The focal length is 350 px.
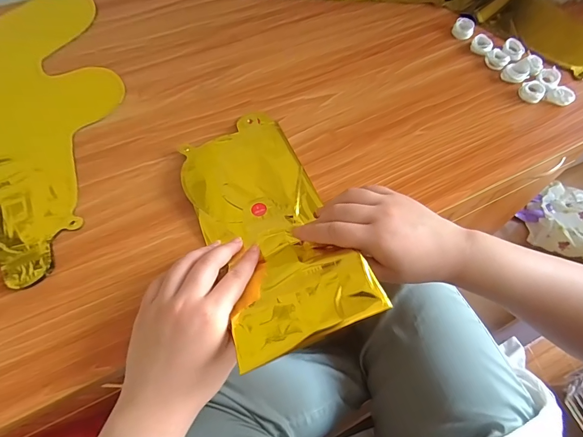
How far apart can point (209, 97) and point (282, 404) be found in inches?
15.74

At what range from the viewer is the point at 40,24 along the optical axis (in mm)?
506

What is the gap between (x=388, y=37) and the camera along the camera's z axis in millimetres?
480

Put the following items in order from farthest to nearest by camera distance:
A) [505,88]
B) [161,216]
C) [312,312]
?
[505,88]
[161,216]
[312,312]

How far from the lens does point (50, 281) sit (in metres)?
0.346

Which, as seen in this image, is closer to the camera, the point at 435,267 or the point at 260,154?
the point at 435,267

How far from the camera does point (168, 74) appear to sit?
1.524 ft

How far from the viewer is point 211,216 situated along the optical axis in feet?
1.191

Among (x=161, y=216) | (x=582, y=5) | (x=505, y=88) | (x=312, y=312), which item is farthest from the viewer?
(x=582, y=5)

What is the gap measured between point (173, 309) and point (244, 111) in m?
0.253

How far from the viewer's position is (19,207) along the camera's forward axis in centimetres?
38.6

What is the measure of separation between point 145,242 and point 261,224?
11.5 cm

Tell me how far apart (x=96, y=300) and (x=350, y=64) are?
0.395 m

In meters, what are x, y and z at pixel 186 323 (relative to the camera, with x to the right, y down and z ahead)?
(-0.079, 0.081, 0.278)

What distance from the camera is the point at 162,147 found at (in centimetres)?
41.4

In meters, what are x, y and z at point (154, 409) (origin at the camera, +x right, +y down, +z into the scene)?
(-0.099, 0.141, 0.269)

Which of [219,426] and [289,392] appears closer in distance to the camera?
[219,426]

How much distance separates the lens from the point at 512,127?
403mm

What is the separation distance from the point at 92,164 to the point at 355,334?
0.437 m

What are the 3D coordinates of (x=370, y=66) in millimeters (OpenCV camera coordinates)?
(106, -200, 453)

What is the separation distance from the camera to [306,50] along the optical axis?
0.480 m

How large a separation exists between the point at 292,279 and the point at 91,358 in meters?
0.180

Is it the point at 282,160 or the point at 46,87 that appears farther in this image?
the point at 46,87
